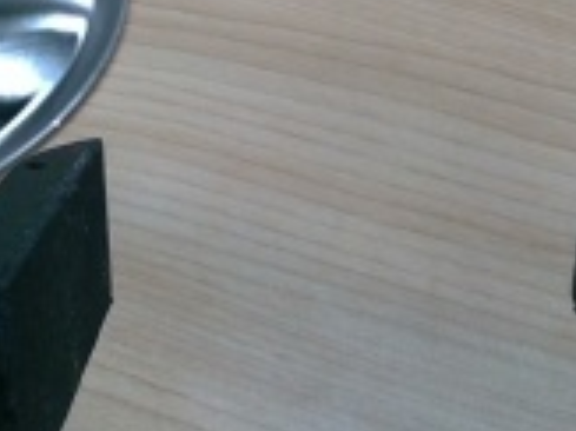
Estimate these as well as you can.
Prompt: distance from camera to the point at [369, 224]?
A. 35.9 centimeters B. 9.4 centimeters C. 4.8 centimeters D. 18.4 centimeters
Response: D

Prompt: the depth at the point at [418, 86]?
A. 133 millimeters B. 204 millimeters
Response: B

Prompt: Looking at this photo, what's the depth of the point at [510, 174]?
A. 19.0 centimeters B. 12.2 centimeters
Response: A

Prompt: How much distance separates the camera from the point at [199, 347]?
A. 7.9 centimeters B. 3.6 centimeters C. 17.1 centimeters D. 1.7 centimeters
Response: C

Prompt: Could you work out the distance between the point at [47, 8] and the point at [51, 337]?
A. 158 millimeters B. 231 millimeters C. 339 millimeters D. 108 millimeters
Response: A

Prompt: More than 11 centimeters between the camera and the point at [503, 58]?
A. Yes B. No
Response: A

